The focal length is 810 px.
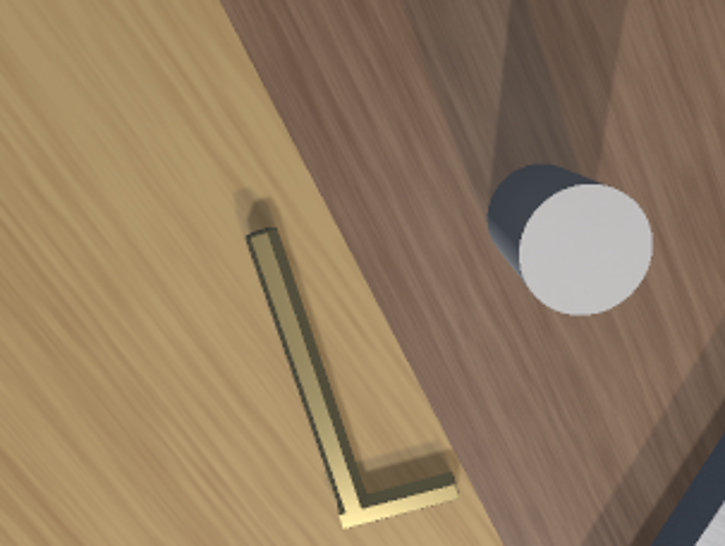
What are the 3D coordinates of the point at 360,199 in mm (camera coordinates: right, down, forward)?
(0, -16, 187)

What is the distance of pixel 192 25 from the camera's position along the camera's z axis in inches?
7.10

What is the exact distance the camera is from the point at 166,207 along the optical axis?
0.19m

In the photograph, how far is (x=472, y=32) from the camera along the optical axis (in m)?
0.18

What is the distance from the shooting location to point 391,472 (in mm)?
201

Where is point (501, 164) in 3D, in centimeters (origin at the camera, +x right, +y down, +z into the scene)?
(3.1, -2.4, 18.5)

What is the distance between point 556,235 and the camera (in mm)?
144

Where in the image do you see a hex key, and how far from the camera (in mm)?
[324,398], 191 mm

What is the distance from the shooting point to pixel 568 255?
0.14m

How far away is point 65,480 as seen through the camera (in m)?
0.20

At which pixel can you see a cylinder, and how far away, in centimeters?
(570,238), 14.4 centimeters

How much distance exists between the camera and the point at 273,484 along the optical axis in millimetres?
203
